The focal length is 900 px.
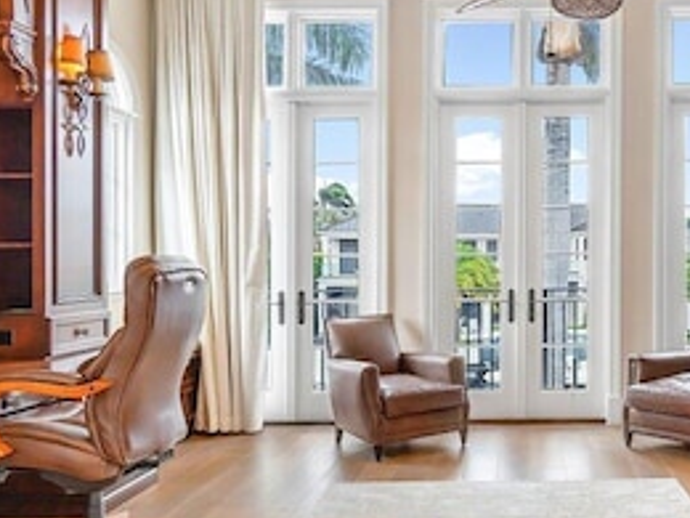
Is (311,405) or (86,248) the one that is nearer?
(86,248)

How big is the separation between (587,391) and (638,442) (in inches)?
30.1

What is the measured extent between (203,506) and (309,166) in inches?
115

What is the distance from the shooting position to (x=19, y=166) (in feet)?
15.7

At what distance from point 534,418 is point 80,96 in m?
3.64

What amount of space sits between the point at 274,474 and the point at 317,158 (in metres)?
2.51

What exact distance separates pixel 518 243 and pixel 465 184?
0.58 m

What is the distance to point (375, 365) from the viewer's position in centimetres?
565

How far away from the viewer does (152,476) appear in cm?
412

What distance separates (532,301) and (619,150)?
1262 mm

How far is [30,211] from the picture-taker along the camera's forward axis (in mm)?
4759

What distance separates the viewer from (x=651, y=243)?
6111 millimetres

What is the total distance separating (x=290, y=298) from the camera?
22.3 feet

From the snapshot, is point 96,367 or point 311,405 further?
point 311,405

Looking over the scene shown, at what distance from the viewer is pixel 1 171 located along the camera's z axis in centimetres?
482

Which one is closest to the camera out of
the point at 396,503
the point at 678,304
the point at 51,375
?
the point at 51,375

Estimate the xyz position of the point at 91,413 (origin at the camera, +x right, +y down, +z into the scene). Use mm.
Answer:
(-881, 558, 3472)

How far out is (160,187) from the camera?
6608mm

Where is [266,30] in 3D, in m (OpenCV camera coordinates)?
(-0.53, -1.67, 6.89)

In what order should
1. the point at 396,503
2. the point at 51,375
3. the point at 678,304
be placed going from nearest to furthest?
the point at 51,375
the point at 396,503
the point at 678,304

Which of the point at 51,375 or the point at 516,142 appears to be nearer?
the point at 51,375

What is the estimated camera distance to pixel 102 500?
3728 mm

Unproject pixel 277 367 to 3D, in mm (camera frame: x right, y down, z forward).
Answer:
(-459, 801, 6800)
